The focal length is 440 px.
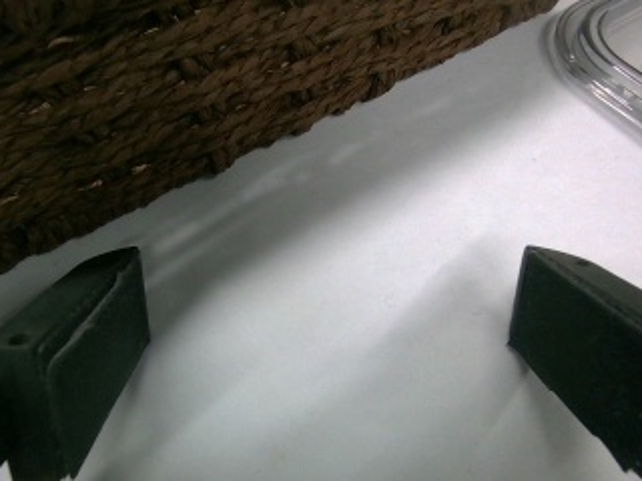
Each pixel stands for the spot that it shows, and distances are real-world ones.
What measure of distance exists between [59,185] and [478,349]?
0.325 feet

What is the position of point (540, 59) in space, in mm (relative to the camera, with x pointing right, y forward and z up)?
(72, 148, 60)

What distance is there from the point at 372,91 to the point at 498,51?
0.170 feet

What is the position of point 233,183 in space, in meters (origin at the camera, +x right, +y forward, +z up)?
(-0.024, 0.116, 0.015)

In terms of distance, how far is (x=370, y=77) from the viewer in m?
0.12

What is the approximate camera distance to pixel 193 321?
0.10m

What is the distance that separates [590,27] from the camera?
0.15m

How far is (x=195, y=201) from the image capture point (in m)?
0.11

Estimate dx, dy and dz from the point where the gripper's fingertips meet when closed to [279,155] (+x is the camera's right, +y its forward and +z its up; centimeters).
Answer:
(-1.2, 0.8, 3.1)

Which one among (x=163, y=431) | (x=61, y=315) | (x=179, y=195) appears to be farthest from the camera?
(x=179, y=195)

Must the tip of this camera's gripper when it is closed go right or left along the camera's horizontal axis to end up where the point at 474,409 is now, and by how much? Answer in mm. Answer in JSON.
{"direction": "right", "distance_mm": 32}

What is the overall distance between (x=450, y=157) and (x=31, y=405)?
113 mm

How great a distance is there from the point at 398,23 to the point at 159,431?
4.47 inches

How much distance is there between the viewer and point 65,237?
10.1 cm

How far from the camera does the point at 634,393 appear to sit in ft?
0.22

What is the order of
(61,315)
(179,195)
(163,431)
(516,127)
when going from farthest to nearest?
(516,127) > (179,195) > (163,431) > (61,315)

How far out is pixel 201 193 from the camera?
0.375 ft

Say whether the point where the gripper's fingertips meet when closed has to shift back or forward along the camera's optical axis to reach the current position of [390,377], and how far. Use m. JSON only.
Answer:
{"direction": "back", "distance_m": 0.018}

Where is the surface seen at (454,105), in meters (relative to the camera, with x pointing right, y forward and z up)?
(0.040, 0.136, 0.041)

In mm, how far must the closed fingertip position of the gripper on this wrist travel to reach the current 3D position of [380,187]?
27

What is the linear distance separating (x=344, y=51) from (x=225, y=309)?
71 mm

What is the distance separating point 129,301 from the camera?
0.251 ft

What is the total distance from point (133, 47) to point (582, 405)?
102 mm

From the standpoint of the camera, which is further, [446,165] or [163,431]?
[446,165]

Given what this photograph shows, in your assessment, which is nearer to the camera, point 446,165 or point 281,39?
point 281,39

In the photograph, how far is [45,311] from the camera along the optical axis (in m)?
0.06

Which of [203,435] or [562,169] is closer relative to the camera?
[203,435]
